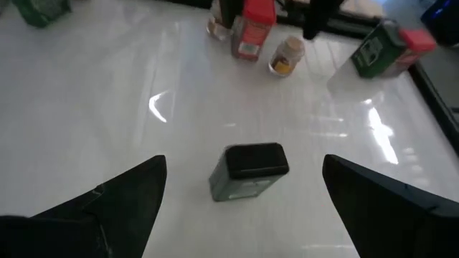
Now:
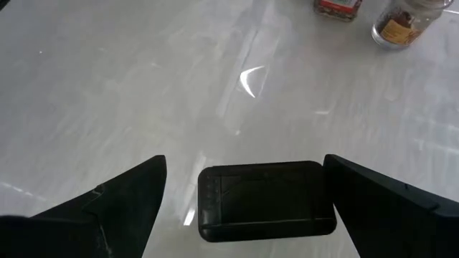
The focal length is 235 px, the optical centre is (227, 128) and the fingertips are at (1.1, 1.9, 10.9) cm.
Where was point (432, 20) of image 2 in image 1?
[297, 62]
